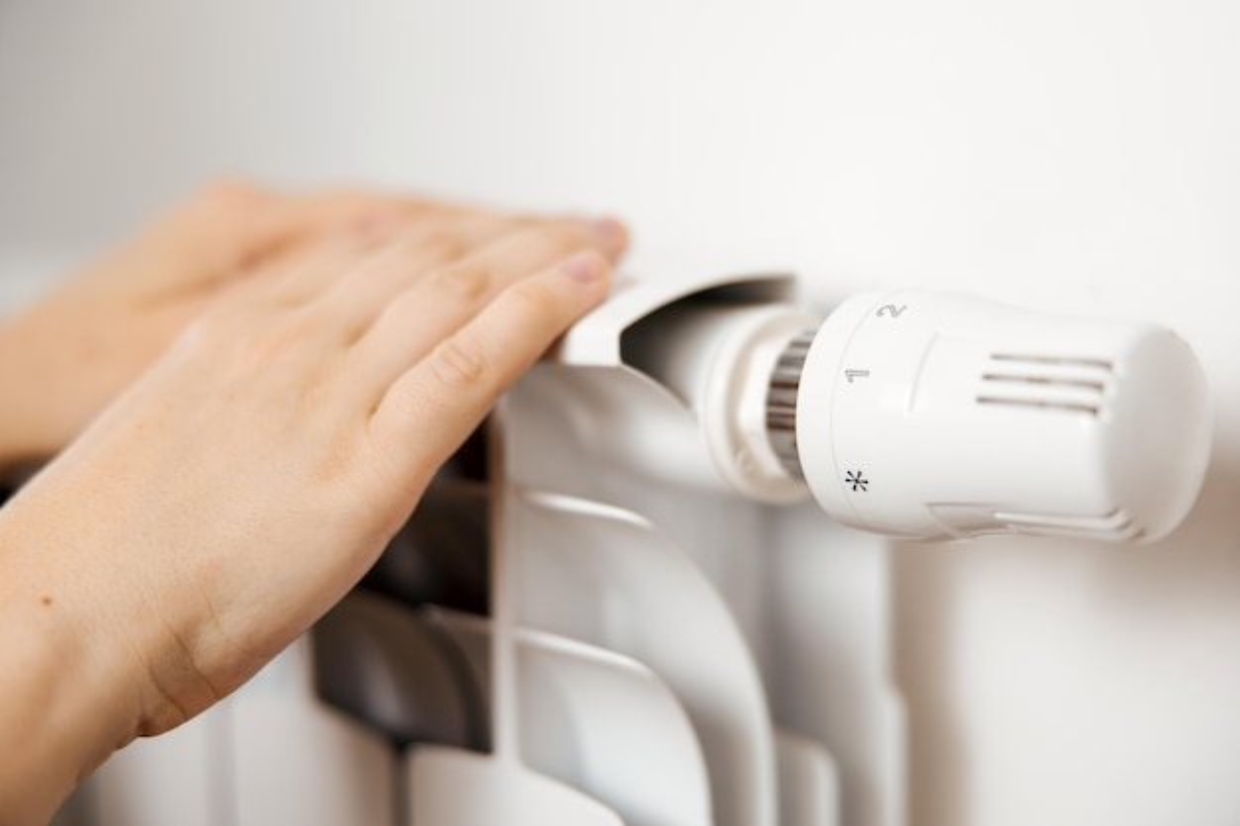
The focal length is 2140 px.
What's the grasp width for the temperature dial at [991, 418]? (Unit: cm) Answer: It measures about 3.9 cm.
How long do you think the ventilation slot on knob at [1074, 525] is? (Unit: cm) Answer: It measures roughly 2.6 cm.
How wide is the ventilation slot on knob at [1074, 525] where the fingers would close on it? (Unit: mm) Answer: I'd say 3 mm.
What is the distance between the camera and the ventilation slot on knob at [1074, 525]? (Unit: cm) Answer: That's 36.9 cm.
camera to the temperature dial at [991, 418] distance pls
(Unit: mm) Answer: Estimated at 366 mm.
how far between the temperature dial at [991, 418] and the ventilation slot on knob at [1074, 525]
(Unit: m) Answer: I'd say 0.024 m.
